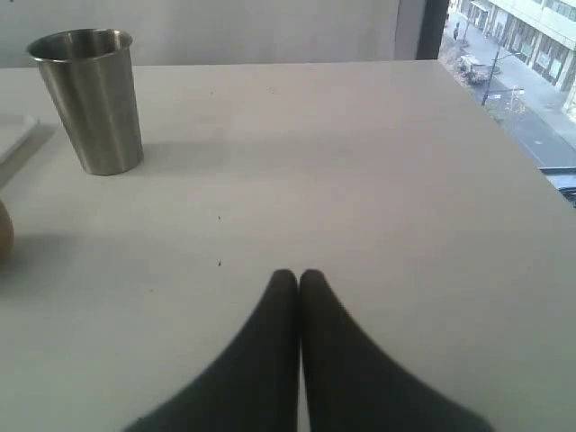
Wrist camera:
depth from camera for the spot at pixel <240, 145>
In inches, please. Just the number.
19.4
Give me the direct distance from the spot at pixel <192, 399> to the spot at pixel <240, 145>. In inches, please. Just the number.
17.2
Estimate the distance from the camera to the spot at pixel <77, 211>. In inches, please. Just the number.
15.3
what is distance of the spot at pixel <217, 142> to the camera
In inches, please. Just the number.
19.6
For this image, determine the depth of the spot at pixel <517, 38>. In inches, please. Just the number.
71.7
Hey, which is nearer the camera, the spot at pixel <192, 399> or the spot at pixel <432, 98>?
spot at pixel <192, 399>
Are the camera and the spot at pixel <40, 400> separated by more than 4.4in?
yes
